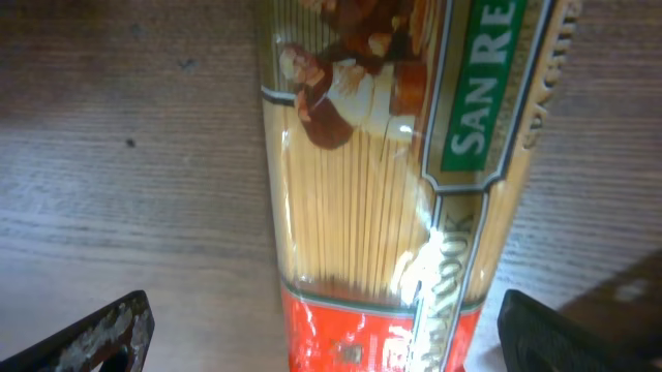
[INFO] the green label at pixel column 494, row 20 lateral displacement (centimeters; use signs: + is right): 3.9
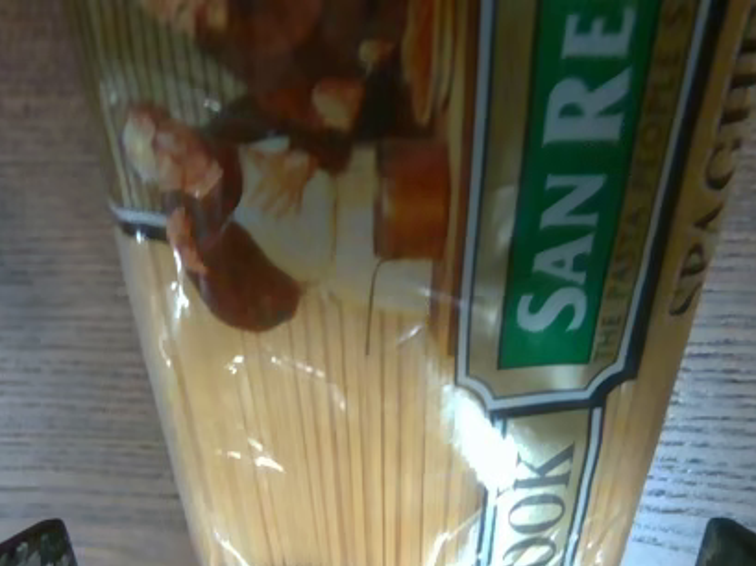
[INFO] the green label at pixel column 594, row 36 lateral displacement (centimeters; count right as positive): 2.1
